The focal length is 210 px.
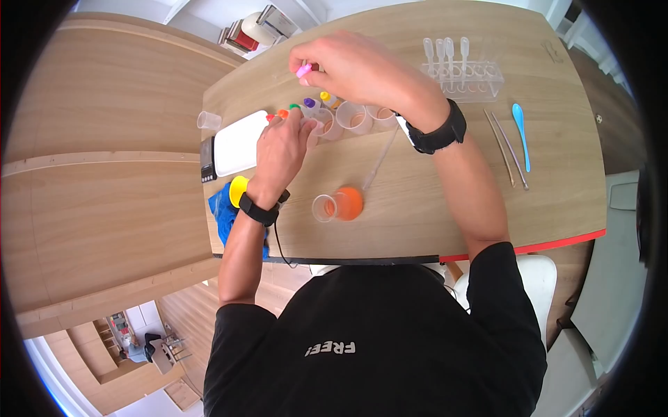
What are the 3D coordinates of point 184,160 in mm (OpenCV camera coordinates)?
(-579, -217, 716)

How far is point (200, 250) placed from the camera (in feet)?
2.46

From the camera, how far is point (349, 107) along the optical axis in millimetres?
388

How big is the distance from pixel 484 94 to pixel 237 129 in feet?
1.86

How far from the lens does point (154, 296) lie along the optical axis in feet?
1.95

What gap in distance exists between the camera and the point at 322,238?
0.46 meters

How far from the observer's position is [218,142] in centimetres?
52.5

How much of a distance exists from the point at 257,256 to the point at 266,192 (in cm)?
11.7

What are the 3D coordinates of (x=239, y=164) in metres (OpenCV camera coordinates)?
(-0.221, -0.124, 0.503)

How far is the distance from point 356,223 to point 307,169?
151 mm

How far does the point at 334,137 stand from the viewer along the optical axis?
410 mm

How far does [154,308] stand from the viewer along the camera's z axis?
2396mm

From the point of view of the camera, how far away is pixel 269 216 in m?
0.32

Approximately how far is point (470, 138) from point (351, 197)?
239 mm

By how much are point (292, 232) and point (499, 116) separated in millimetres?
496

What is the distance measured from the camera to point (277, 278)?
145.5 cm

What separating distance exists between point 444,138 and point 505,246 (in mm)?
194

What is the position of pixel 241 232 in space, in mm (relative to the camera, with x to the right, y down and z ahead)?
(-135, 30, 322)
